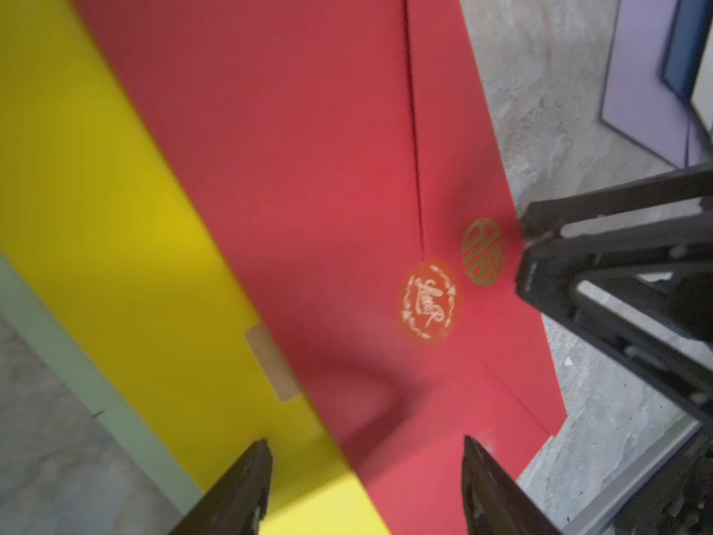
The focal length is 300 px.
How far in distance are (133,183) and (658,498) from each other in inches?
13.32

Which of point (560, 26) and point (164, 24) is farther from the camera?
point (560, 26)

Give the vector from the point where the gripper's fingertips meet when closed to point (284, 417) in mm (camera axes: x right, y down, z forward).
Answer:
(-27, -8, 4)

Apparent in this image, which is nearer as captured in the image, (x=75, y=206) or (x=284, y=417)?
(x=75, y=206)

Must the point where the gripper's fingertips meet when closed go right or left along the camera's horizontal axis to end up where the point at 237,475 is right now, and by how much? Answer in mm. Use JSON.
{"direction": "left", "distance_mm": 34}

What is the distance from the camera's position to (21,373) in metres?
0.07

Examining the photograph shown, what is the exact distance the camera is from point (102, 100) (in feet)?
0.24

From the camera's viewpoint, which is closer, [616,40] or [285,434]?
[285,434]

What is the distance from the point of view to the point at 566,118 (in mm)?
133

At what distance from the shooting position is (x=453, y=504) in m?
0.13

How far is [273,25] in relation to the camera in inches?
3.33

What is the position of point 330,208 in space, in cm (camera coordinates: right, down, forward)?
(-0.8, -1.7, 9.7)

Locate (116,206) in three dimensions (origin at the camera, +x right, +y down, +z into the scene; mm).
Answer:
(-58, -14, 76)

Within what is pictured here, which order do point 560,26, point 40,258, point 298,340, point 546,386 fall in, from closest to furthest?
1. point 40,258
2. point 298,340
3. point 560,26
4. point 546,386

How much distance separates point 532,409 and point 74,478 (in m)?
0.18

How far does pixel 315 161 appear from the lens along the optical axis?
93mm

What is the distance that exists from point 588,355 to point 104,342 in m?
0.21

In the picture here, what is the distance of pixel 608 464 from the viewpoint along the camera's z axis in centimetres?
18.4

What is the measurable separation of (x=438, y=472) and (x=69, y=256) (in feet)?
0.47

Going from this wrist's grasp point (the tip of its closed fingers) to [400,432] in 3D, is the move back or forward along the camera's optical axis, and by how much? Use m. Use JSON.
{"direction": "forward", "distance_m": 0.023}

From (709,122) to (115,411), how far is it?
320 mm

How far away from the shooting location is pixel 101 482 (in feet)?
0.26

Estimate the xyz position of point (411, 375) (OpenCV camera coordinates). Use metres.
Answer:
(0.022, 0.040, 0.116)

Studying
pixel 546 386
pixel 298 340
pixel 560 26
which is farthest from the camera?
pixel 546 386

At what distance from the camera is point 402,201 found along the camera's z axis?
0.349 ft

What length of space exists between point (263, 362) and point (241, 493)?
0.104 ft

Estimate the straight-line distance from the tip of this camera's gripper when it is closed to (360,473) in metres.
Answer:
0.03
